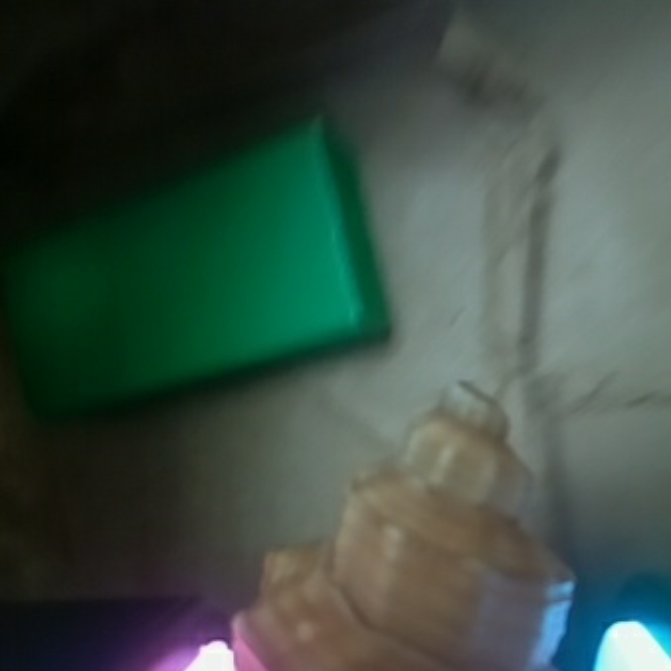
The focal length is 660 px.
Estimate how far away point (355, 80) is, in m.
0.106
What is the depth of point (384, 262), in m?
0.106
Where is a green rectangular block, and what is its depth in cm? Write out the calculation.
Position in the image: (240, 270)
Edges: (166, 188), (214, 376)
Span in pixels = √((214 − 166)² + (376 − 188)²) = 194 px
True span ≈ 3.0 cm
Distance = focal length × true span ÷ span in pixels = 660 × 3.0 ÷ 194 = 10.2 cm
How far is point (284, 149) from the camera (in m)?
0.095
